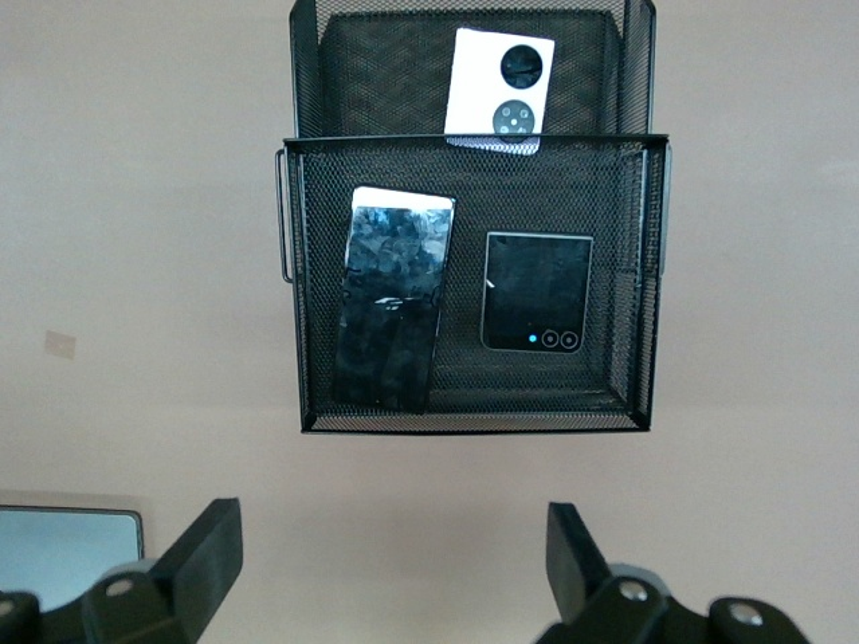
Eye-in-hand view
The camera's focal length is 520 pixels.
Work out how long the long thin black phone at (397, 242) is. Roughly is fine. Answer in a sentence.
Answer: It comes to about 0.16 m.
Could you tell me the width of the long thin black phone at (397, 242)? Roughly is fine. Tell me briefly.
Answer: Looks like 0.07 m.
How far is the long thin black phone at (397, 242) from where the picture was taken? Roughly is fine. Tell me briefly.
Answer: Roughly 0.38 m.
